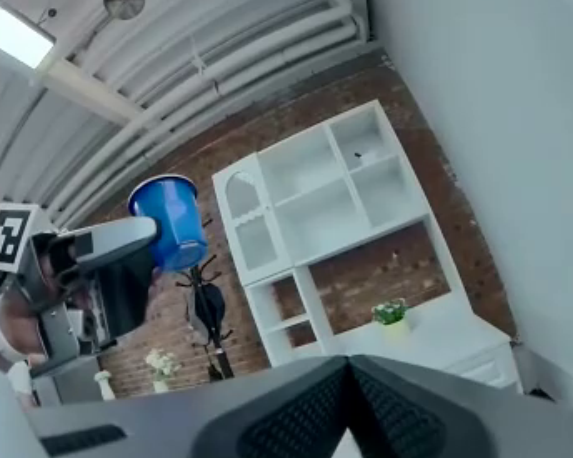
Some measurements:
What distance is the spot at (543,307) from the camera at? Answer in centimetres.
72.2 centimetres.

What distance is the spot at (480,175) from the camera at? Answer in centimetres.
97.8 centimetres.

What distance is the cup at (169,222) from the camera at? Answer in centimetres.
24.3 centimetres.

